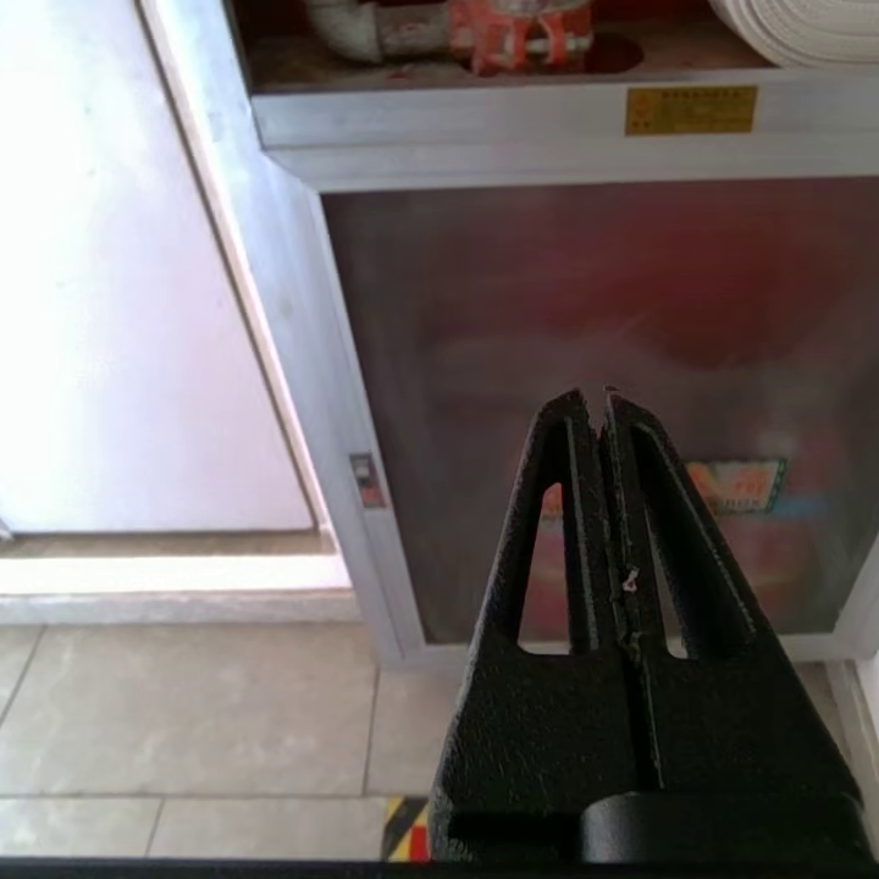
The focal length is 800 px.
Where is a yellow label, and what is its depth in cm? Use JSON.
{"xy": [706, 108], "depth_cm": 56.3}
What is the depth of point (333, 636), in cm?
134.4
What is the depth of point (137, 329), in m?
0.973
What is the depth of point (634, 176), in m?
0.600
